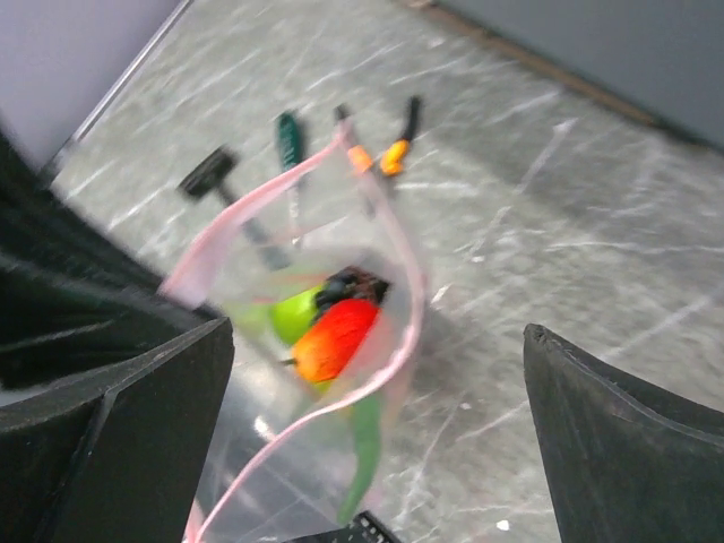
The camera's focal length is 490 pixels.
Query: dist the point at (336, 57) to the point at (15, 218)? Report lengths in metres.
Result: 0.488 metres.
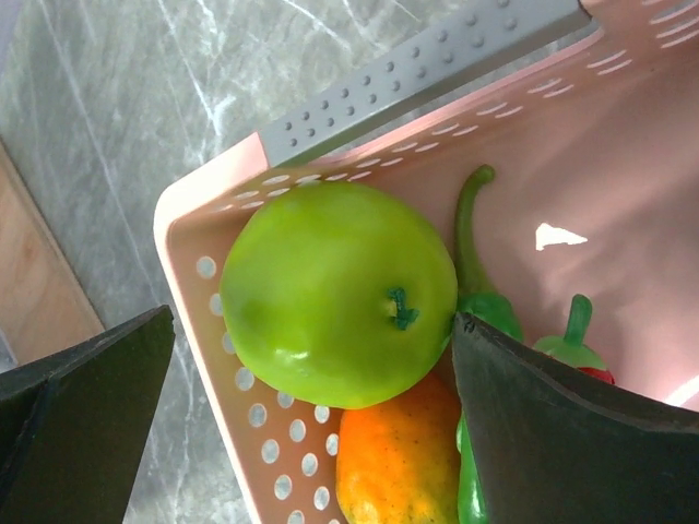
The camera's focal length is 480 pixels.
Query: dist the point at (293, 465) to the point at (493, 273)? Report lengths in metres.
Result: 0.105 metres.
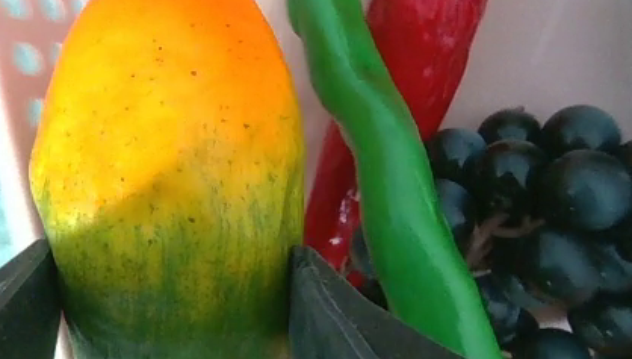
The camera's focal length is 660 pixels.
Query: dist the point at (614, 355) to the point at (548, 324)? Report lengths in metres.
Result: 0.016 metres.
